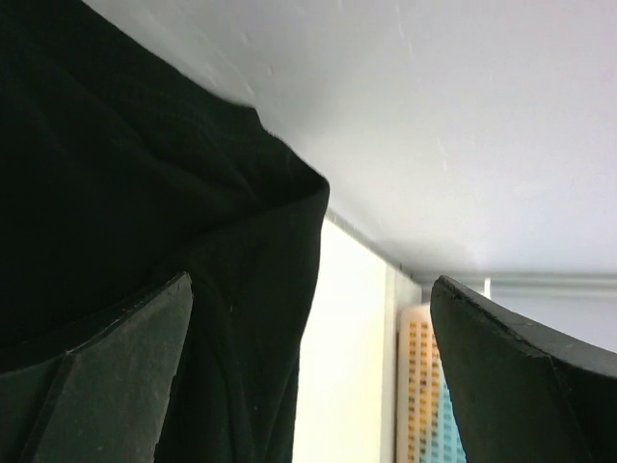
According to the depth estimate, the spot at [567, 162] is 0.238 metres from the camera.
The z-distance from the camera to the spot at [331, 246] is 0.309 metres.
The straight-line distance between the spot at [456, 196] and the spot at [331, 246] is 0.098 metres.
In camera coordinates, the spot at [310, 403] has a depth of 0.272 metres.
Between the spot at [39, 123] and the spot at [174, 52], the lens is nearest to the spot at [39, 123].
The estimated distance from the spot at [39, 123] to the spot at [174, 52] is 0.066 metres.
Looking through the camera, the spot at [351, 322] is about 0.348 metres away.
